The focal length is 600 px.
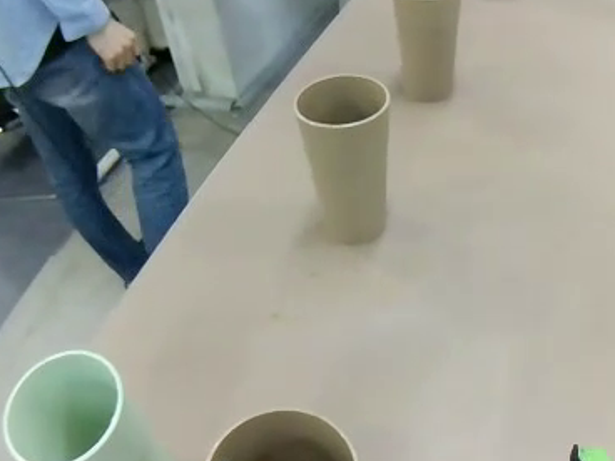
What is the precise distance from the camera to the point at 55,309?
189.6 centimetres

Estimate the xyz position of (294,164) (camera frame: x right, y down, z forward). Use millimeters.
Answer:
(-16, -83, 749)

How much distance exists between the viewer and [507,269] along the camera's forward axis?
583 millimetres

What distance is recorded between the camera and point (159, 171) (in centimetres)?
138.3

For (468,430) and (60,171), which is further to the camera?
(60,171)

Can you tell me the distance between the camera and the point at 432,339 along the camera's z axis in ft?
1.761

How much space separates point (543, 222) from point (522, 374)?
197mm

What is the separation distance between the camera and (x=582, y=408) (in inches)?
18.19

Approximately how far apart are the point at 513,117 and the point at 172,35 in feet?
6.522

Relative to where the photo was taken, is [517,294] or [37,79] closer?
[517,294]

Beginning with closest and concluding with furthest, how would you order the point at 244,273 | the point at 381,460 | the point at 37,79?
the point at 381,460 → the point at 244,273 → the point at 37,79

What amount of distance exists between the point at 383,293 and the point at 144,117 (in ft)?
2.859

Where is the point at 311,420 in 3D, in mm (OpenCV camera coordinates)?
(2, 107, 328)

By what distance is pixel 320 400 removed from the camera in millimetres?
510

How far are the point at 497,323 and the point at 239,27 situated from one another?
2146 mm

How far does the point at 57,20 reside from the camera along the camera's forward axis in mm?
1049

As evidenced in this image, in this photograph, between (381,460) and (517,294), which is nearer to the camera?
(381,460)

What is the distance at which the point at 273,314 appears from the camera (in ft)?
1.921

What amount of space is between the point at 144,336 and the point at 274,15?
7.516 feet

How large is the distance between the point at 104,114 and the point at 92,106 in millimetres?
35

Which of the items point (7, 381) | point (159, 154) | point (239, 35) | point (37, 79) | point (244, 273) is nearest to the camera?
point (244, 273)

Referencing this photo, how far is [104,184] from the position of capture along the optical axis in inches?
92.35

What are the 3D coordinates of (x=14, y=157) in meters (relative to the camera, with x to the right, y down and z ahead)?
(-1.374, -0.373, 2.614)
